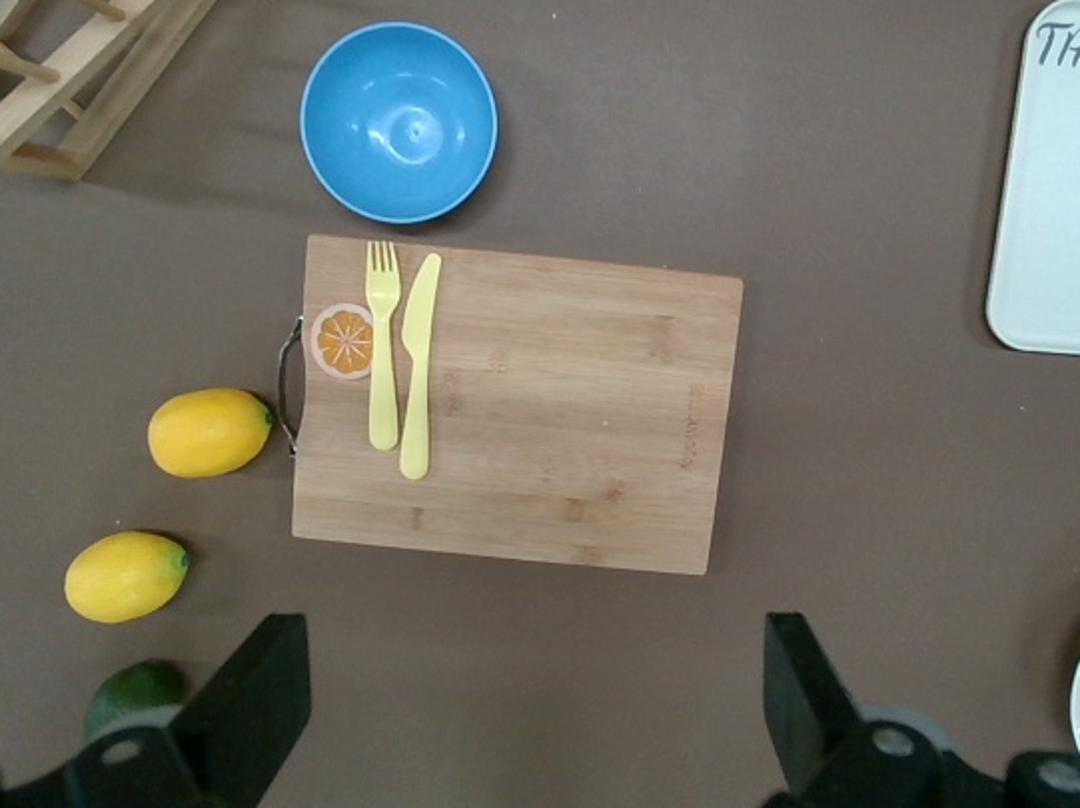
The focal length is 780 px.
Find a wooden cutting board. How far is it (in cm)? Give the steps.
Location: (577, 374)
Opposite edges: (306, 385), (723, 427)
Size in the image = √((723 - 306)² + (427 - 385)²) = 419 px
Actual size ≈ 32.2 cm
Distance from the camera = focal length × actual size / size in the image = 780 × 32.2 / 419 = 59.9 cm
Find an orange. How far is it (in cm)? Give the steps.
Location: (344, 328)
Opposite edges: (342, 304), (342, 378)
Size in the image = 378 - 304 = 74 px
Actual size ≈ 5.6 cm
Distance from the camera = focal length × actual size / size in the image = 780 × 5.6 / 74 = 59.0 cm
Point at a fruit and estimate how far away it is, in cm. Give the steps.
Location: (210, 429)
Opposite edges: (210, 390), (210, 475)
Size in the image = 475 - 390 = 85 px
Actual size ≈ 6.3 cm
Distance from the camera = focal length × actual size / size in the image = 780 × 6.3 / 85 = 57.8 cm
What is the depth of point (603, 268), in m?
0.58
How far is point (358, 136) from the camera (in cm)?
55.9
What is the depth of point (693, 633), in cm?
63.6
